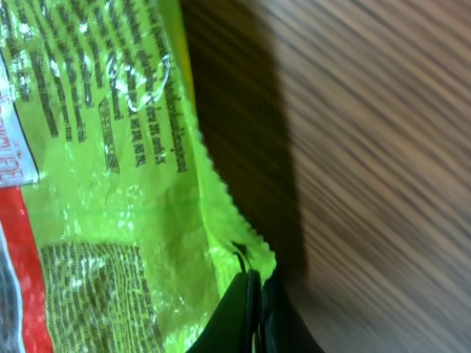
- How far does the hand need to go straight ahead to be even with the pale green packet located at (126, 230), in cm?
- 2.1 centimetres
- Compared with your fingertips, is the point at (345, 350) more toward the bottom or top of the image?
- Bottom
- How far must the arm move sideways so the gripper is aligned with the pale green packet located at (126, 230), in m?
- Left 0.043 metres
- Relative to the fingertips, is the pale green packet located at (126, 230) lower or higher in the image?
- Higher
